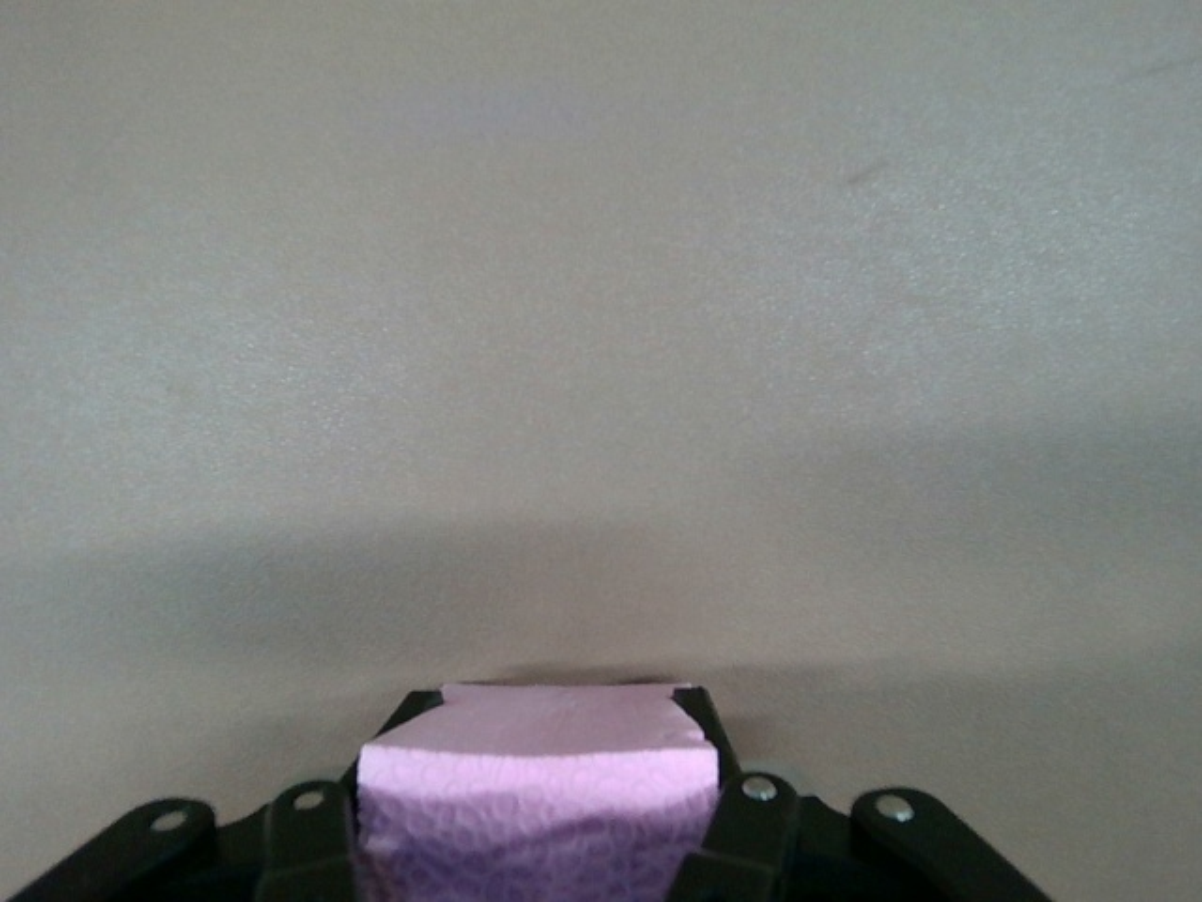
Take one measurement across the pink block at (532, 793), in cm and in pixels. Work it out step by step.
Actual size ≈ 5.8 cm
Endpoints: (359, 793), (716, 793)
Size in the image = 716 - 359 = 357 px
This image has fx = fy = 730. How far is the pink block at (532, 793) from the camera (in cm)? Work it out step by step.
Depth = focal length · actual size / size in the image = 730 · 5.8 / 357 = 11.9 cm
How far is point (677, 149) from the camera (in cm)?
16.8
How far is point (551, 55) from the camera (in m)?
0.170
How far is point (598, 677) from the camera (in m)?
0.174
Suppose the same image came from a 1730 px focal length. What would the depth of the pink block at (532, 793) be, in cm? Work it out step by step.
Depth = focal length · actual size / size in the image = 1730 · 5.8 / 357 = 28.1 cm
